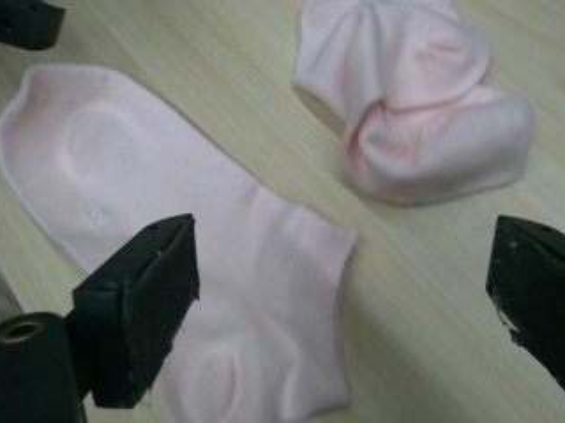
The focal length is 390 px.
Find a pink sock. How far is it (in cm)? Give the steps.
Pixel: (392, 60)
Opposite edges: (323, 102), (527, 102)
Apparent size = 527 - 323 = 204 px
True size ≈ 8.0 cm
Distance from the camera = focal length · true size / apparent size = 390 · 8.0 / 204 = 15.3 cm
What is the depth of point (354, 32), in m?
0.15
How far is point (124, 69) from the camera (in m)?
0.19
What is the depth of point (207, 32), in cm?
19.4
